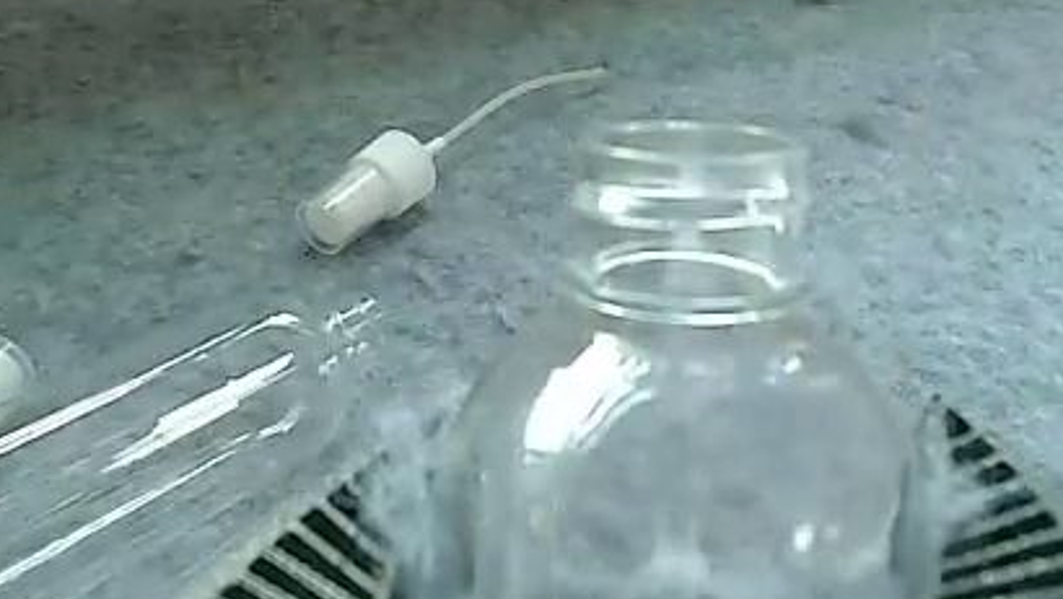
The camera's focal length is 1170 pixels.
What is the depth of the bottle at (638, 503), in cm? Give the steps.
Physical span ≈ 4.6 cm
Endpoints: (439, 503), (919, 503)
Span in the image = 919 - 439 = 480 px
Distance from the camera = focal length * physical span / span in the image = 1170 * 4.6 / 480 = 11.2 cm
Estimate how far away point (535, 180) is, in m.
0.376
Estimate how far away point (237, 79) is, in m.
0.403
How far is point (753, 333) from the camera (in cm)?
11.6
